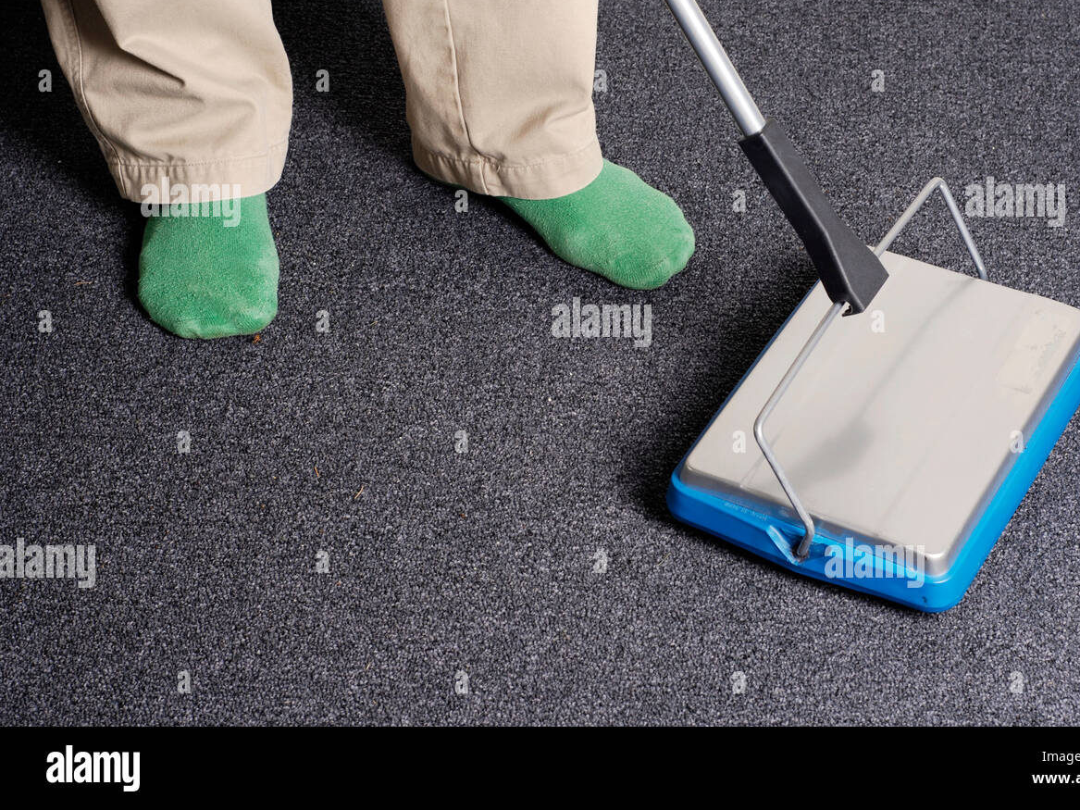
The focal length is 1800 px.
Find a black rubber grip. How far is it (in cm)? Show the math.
Position in the image: (814, 220)
Endpoints: (757, 133), (867, 305)
Size in pixels = √((867 − 757)² + (305 − 133)²) = 204 px
Real size ≈ 12.0 cm
Depth = focal length × real size / size in pixels = 1800 × 12.0 / 204 = 105.9 cm
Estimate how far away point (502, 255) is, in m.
1.33
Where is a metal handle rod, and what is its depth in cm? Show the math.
Position in the image: (817, 337)
Endpoints: (795, 561), (943, 181)
Size in pixels = √((943 − 795)² + (561 − 181)²) = 408 px
Real size ≈ 24.0 cm
Depth = focal length × real size / size in pixels = 1800 × 24.0 / 408 = 105.9 cm
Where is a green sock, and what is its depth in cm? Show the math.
Position in the image: (614, 228)
Endpoints: (500, 198), (692, 249)
Size in pixels = √((692 − 500)² + (249 − 198)²) = 199 px
Real size ≈ 14.3 cm
Depth = focal length × real size / size in pixels = 1800 × 14.3 / 199 = 129.3 cm
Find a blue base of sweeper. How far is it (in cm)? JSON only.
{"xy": [877, 569], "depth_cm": 107.2}
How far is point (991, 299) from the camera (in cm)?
118.0
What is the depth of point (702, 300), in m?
1.29
